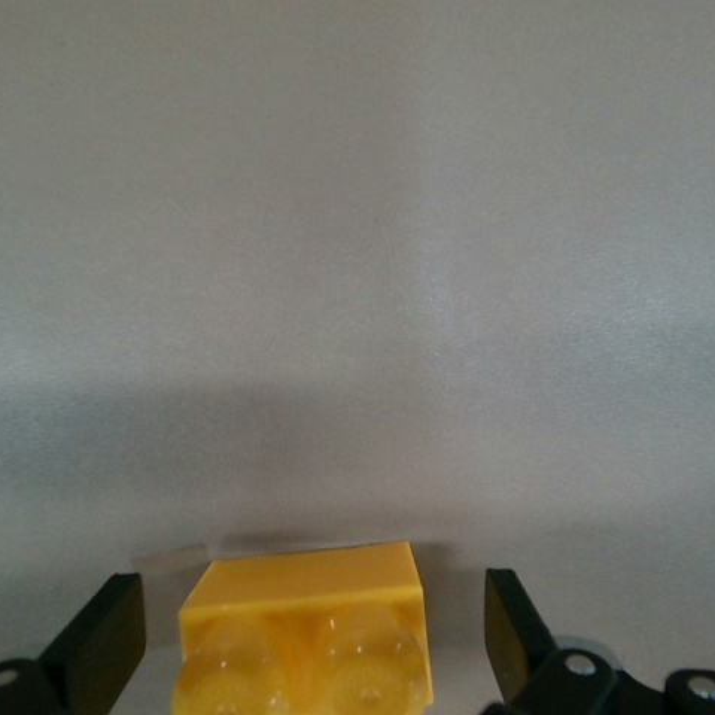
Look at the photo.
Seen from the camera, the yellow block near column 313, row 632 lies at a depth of 14.9 cm.
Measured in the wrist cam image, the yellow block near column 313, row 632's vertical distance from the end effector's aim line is 0.6 cm down.
